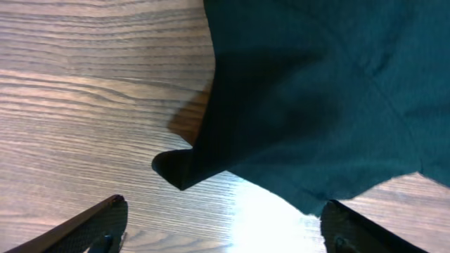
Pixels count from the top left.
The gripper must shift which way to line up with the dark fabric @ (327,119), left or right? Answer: right
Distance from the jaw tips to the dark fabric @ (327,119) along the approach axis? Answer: around 2.7 inches
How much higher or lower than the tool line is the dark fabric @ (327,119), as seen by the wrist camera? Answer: up 0.4 inches
